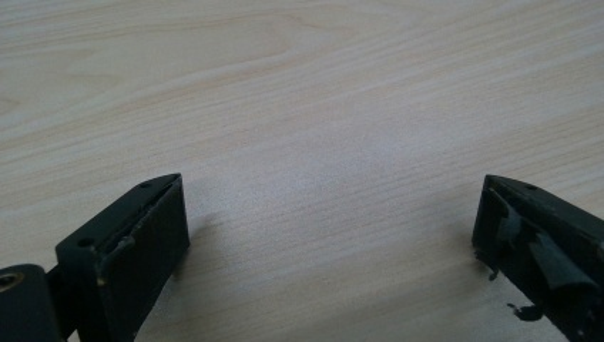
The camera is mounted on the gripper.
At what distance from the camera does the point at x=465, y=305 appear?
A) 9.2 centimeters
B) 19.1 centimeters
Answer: A) 9.2 centimeters
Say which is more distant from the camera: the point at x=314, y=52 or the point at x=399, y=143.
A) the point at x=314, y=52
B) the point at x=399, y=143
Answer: A) the point at x=314, y=52
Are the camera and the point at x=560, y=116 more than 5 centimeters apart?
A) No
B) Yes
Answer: B) Yes
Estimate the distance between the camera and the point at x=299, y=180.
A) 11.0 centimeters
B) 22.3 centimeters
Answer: A) 11.0 centimeters
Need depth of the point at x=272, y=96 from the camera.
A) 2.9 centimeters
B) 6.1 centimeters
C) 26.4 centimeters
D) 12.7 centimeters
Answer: D) 12.7 centimeters
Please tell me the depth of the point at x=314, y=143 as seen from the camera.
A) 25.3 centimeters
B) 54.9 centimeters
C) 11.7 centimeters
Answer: C) 11.7 centimeters
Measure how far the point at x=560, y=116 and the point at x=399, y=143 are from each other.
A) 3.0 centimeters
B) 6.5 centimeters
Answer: B) 6.5 centimeters
